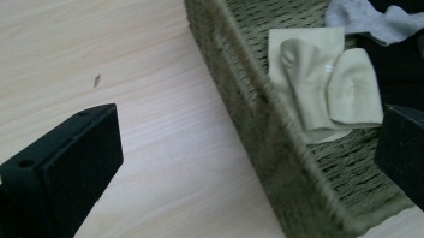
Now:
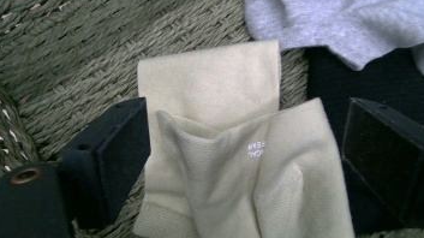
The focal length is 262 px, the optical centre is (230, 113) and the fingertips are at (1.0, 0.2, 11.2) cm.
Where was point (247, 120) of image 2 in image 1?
[326, 54]
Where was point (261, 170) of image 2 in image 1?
[331, 77]
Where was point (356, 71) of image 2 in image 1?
[384, 47]
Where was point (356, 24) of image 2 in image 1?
[385, 25]
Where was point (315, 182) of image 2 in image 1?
[361, 87]
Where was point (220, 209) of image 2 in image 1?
[309, 89]
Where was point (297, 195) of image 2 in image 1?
[350, 95]
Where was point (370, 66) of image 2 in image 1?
[392, 46]
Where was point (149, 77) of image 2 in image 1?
[274, 35]
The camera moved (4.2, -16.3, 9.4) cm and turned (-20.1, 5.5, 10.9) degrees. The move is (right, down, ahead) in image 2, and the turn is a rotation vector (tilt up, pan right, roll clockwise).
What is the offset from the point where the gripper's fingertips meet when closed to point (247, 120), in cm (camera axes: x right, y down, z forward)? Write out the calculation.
Same point in image 1: (326, 54)
Lens distortion: small
Without the rotation = (326, 54) rotated by (20.1, -5.5, -10.9) degrees = (288, -70)
Shift in y = -70 - 120 = -190 px
Pixels from centre = -70 - 113 = -183 px
Depth = (focal length * move down - pixels from centre * move ahead) / shift = (262 * (-16.3) - (-183) * 9.4) / (-190) = (-4270.6 - (-1720.2)) / (-190) = -2550.4 / (-190) = 13.4 cm
Right of the camera = (x - centre x) * depth / focal length = (247 - 230) * 13.4 / 262 = 0.9 cm
Down from the camera = (y - centre y) * depth / focal length = (120 - 113) * 13.4 / 262 = 0.4 cm
Offset = (right, down, depth) - fingertips = (0.9, 0.4, 13.4) - (1.0, 0.2, 11.2) = (-0.1, 0.2, 2.2) cm
Between the fingers? no
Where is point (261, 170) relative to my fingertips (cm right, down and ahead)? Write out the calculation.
Same point in image 1: (331, 77)
Lens distortion: small
Without the rotation = (331, 77) rotated by (20.1, -5.5, -10.9) degrees = (296, -41)
Shift in y = -41 - 170 = -211 px
Pixels from centre = -41 - 113 = -154 px
Depth = (focal length * move down - pixels from centre * move ahead) / shift = (262 * (-16.3) - (-154) * 9.4) / (-211) = (-4270.6 - (-1447.6)) / (-211) = -2823 / (-211) = 13.4 cm
Right of the camera = (x - centre x) * depth / focal length = (261 - 230) * 13.4 / 262 = 1.6 cm
Down from the camera = (y - centre y) * depth / focal length = (170 - 113) * 13.4 / 262 = 2.9 cm
Offset = (right, down, depth) - fingertips = (1.6, 2.9, 13.4) - (1.0, 0.2, 11.2) = (0.6, 2.7, 2.2) cm
Between the fingers? no
